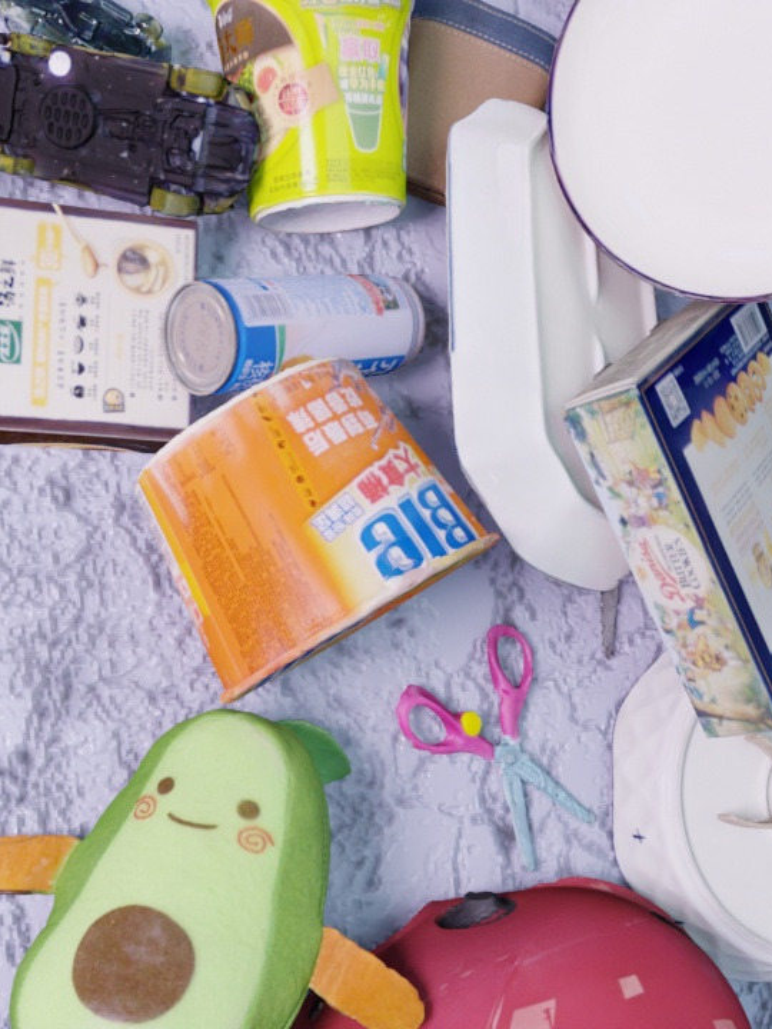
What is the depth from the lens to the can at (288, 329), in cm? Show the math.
Edges: (164, 341), (425, 318)
Physical span parallel to the image plane ≈ 12.9 cm
Span in pixels = √((425 − 164)² + (341 − 318)²) = 262 px
Focal length ≈ 1310 px
Depth = focal length × physical span ÷ span in pixels = 1310 × 12.9 ÷ 262 = 64.5 cm
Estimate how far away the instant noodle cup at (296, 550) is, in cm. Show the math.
Edges: (220, 697), (498, 534)
Physical span parallel to the image plane ≈ 15.1 cm
Span in pixels = √((498 − 220)² + (697 − 534)²) = 322 px
Depth = focal length × physical span ÷ span in pixels = 1310 × 15.1 ÷ 322 = 61.4 cm
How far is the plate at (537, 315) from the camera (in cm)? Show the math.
Edges: (544, 113), (544, 572)
Physical span parallel to the image plane ≈ 23.5 cm
Span in pixels = 572 − 113 = 459 px
Depth = focal length × physical span ÷ span in pixels = 1310 × 23.5 ÷ 459 = 67.1 cm
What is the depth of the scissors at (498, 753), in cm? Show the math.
Edges: (397, 702), (536, 871)
Physical span parallel to the image plane ≈ 11.6 cm
Span in pixels = √((536 − 397)² + (871 − 702)²) = 219 px
Depth = focal length × physical span ÷ span in pixels = 1310 × 11.6 ÷ 219 = 69.4 cm
